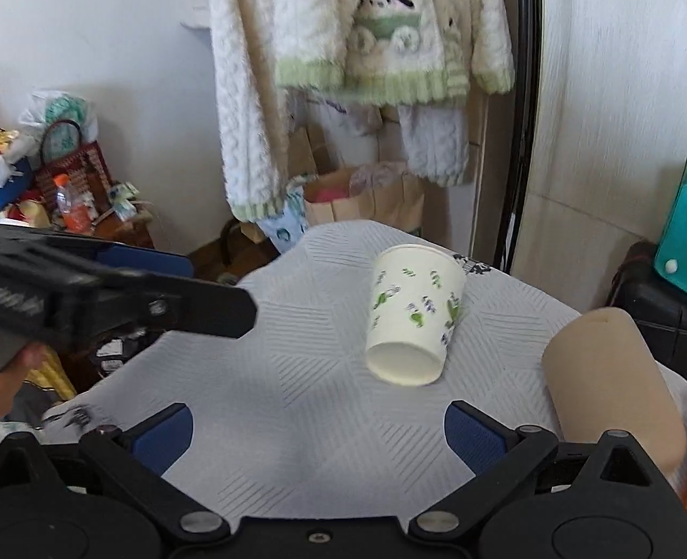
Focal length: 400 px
Prompt: is the surface at (x=305, y=419) closer than 100 millimetres to the camera
(yes/no)
Response: No

Prompt: Is the surface at (x=42, y=179) further back in the scene than the surface at (x=142, y=320)? (yes/no)
Response: Yes

Prompt: Is the surface at (x=141, y=406) nearer than 600 millimetres to the camera or not? (yes/no)
Response: Yes

Prompt: Can you measure the surface at (x=142, y=320) to the surface at (x=305, y=419)?
Response: 159 millimetres

Prompt: Any idea how far the surface at (x=338, y=202) is from the surface at (x=141, y=406)?
Response: 758 millimetres

